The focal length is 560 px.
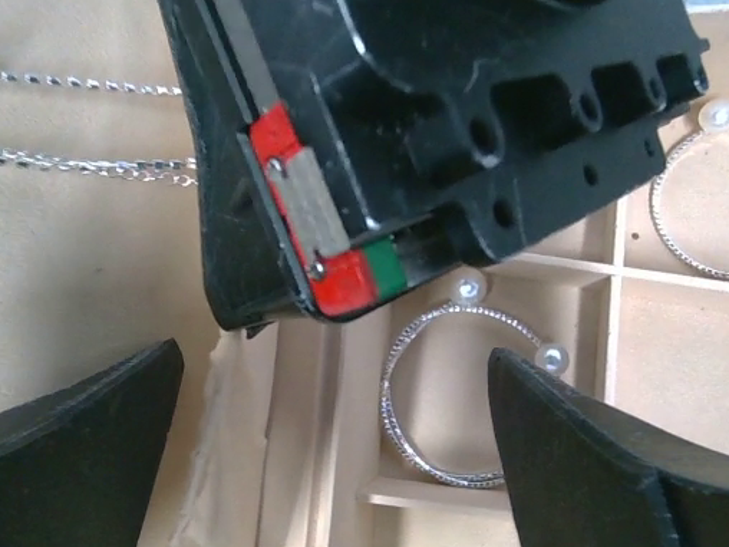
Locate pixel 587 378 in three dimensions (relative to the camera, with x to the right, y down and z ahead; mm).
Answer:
(82, 39, 206)

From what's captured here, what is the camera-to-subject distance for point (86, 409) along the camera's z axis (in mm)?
98

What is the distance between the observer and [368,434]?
0.199 metres

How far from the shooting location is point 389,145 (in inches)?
3.02

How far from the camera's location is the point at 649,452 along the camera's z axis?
3.15 inches

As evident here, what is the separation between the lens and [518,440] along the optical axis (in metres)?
0.121

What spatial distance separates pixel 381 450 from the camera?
21.7cm

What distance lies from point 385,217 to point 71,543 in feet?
0.253

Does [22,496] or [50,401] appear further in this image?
[50,401]

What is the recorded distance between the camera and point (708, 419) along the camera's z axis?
0.193 meters

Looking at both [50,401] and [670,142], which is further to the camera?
[670,142]

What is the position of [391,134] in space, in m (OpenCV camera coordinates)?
(0.004, -0.019, 0.077)

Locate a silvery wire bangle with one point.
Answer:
(389, 398)

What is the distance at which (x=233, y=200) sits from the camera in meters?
0.105

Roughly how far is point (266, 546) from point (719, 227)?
190 millimetres

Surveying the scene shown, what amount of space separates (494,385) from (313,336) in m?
0.055

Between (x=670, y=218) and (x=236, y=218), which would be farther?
(x=670, y=218)
